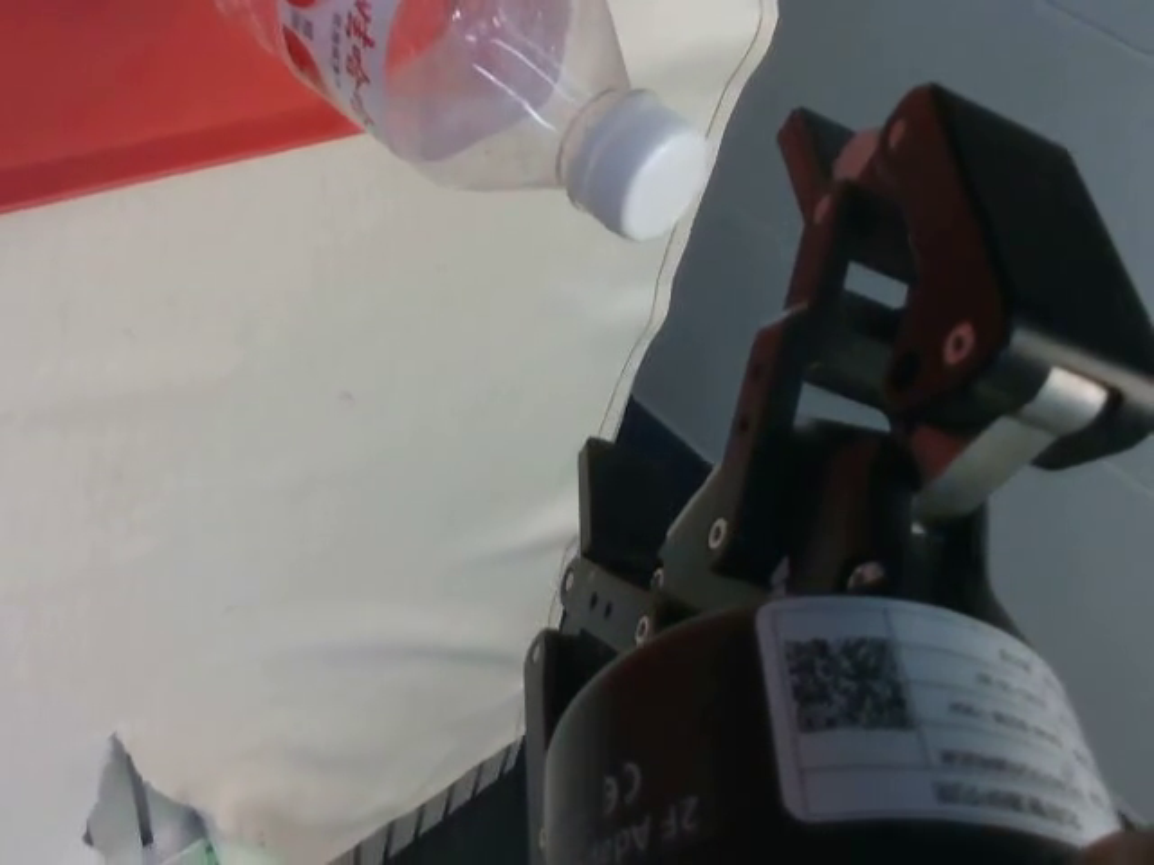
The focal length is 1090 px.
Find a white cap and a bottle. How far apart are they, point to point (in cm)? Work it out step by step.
White cap: pixel (639, 170), depth ≈ 25.8 cm
Bottle: pixel (494, 94), depth ≈ 27.1 cm
Offset across the image ≈ 4.1 cm
Depth offset = 27.1 - 25.8 = 1.3 cm
Distance = sqrt(offset across the image^2 + depth offset^2) = sqrt(4.1^2 + 1.3^2) = 4.3 cm
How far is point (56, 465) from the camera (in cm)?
50.2
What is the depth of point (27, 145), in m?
0.396
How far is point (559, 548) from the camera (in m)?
0.965
